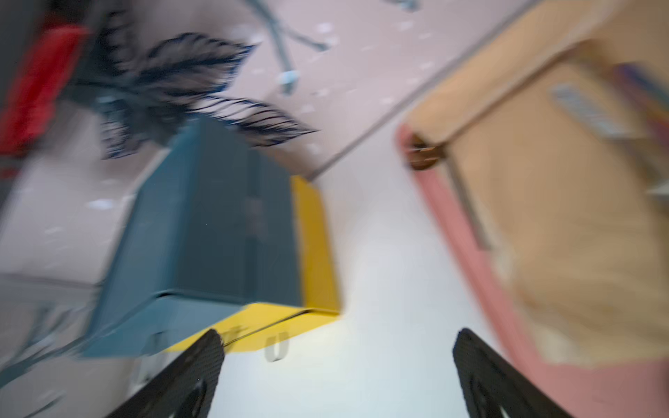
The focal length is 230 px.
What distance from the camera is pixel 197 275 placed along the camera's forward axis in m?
0.187

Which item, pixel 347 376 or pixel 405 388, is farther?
pixel 347 376

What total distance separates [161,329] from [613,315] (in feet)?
1.229

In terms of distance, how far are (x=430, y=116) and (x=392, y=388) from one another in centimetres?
32.4

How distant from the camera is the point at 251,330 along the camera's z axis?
0.291 metres

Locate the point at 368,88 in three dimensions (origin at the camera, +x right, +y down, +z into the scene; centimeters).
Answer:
(6.1, -20.2, 43.0)

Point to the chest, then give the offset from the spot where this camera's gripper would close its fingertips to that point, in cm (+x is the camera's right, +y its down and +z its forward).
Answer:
(225, 224), offset (-10.8, -3.4, 13.5)

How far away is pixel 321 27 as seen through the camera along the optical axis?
0.354 m

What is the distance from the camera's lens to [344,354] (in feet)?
0.993

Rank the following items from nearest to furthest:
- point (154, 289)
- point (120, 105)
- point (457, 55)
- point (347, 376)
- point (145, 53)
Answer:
point (154, 289)
point (347, 376)
point (145, 53)
point (120, 105)
point (457, 55)

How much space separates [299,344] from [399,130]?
13.39 inches

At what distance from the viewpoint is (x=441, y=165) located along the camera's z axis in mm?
312

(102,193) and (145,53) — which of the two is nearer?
(145,53)

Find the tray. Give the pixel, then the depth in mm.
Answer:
(470,235), 262 mm

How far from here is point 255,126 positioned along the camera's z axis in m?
0.443

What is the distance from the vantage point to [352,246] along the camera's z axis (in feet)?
1.170

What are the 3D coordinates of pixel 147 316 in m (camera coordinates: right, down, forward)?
(-0.152, 0.083, 0.189)

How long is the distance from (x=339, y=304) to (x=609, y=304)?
0.261 m

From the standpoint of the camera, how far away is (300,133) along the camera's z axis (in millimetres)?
470
